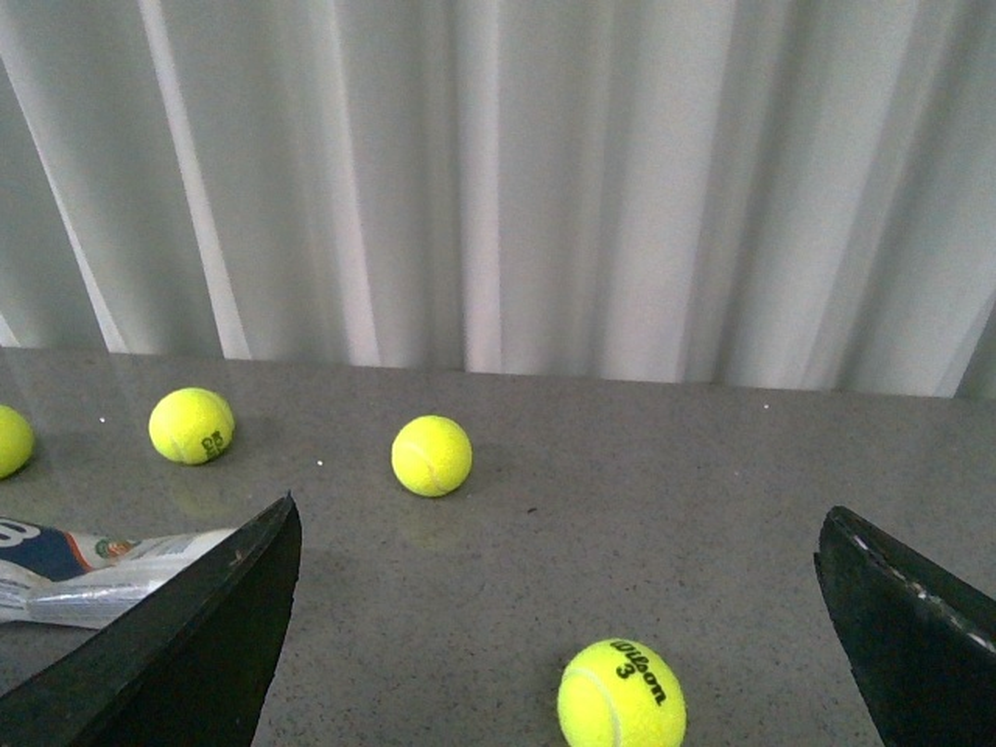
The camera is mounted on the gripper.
To reach the ball located at (620, 696), the hand has to go right.
The gripper's remaining advance to be level with the ball located at (620, 696) is 109 mm.
